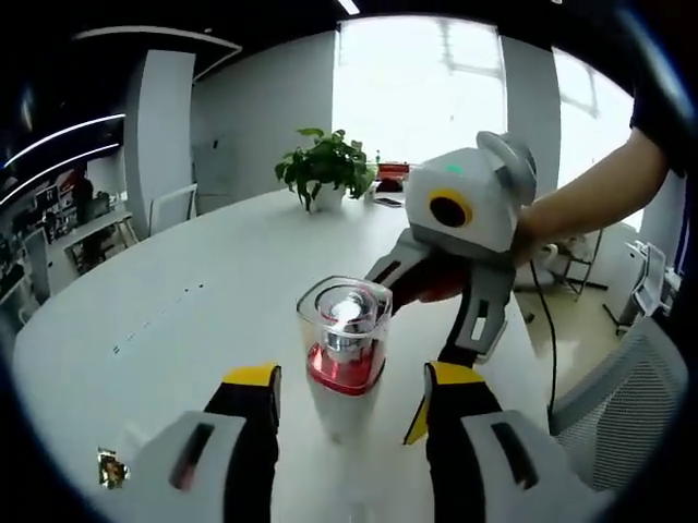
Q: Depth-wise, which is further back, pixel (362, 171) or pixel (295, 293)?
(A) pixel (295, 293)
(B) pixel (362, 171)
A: B
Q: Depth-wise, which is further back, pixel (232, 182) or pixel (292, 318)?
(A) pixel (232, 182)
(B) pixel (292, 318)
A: A
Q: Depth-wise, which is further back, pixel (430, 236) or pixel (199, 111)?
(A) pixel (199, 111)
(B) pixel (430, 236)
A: A
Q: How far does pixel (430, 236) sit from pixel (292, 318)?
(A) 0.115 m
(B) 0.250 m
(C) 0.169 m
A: B
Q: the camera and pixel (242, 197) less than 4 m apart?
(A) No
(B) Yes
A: B
